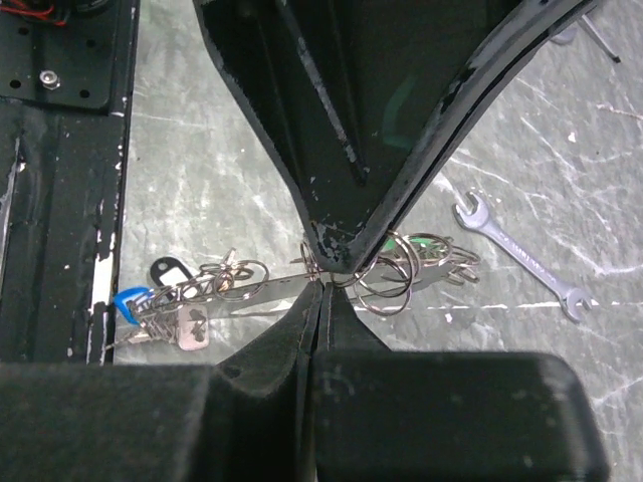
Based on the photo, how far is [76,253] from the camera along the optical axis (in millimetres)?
292

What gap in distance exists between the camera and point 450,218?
388 millimetres

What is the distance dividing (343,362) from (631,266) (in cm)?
52.6

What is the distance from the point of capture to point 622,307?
0.428 meters

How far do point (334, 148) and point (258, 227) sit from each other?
0.231 m

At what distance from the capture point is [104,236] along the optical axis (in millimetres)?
299

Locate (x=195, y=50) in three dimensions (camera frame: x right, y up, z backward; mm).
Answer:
(-100, 151, -349)

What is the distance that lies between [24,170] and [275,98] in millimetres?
259

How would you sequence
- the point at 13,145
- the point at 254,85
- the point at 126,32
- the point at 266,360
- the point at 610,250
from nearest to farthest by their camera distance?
1. the point at 266,360
2. the point at 254,85
3. the point at 13,145
4. the point at 126,32
5. the point at 610,250

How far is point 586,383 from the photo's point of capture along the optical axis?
395 millimetres

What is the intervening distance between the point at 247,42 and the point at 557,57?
0.501 m

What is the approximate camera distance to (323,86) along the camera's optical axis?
0.310 feet

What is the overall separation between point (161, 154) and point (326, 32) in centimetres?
26.2

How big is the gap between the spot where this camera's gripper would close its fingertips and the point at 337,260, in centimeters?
2.6

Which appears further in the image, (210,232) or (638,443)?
(638,443)

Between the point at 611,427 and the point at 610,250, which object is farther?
the point at 610,250

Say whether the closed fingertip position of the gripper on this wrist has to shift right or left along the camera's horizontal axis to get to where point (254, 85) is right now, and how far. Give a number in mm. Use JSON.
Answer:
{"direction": "left", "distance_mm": 18}

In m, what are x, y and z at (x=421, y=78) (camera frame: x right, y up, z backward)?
(0.020, 0.032, -0.086)

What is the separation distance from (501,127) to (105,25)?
35.8 centimetres

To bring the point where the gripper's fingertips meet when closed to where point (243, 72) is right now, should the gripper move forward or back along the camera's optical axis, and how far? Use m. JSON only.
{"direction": "back", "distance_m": 0.048}

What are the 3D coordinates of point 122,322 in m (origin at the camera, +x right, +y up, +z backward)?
(-0.131, -0.054, -0.292)

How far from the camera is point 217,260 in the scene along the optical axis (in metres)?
0.319

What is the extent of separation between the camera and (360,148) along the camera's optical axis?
10.3cm

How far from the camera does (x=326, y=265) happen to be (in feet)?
0.429

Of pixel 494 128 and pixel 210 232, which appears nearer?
pixel 210 232

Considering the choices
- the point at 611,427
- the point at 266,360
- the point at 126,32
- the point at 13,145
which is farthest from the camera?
the point at 611,427

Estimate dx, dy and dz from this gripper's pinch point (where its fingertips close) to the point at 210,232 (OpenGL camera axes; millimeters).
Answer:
(-82, 24, -172)
